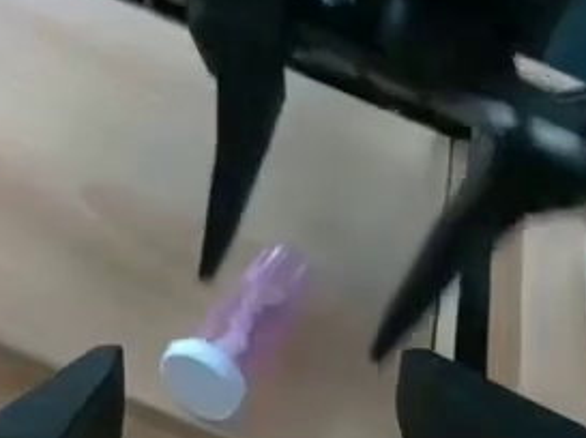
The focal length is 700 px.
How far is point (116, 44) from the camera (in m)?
0.313
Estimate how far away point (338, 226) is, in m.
0.269
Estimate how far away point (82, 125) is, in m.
0.272
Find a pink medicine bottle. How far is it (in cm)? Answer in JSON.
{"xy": [209, 366], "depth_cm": 20.9}
